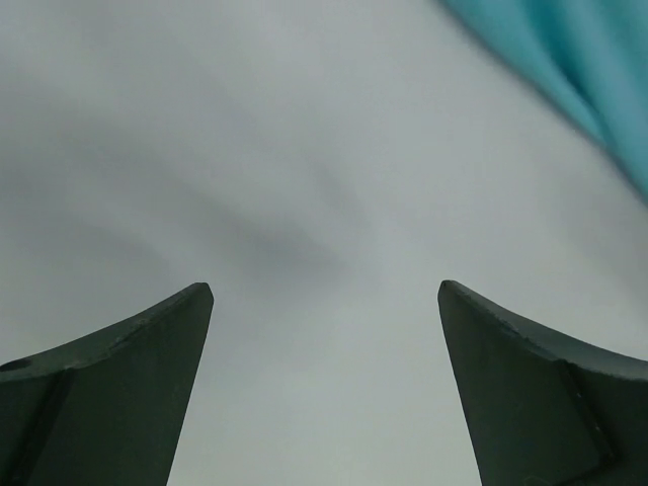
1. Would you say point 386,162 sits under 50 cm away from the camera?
Yep
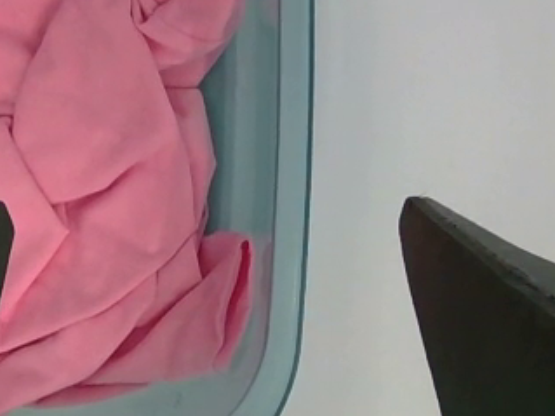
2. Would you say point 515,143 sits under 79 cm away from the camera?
Yep
